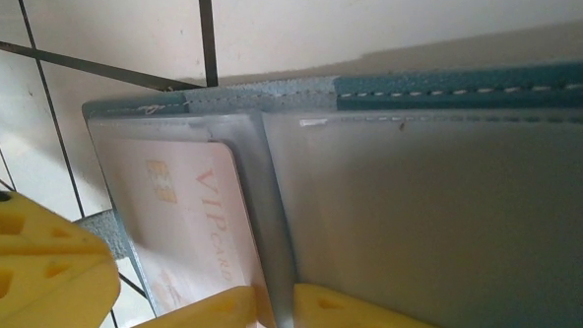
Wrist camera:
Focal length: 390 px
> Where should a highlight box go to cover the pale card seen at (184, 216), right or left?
left
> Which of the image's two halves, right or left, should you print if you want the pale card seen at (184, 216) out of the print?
right
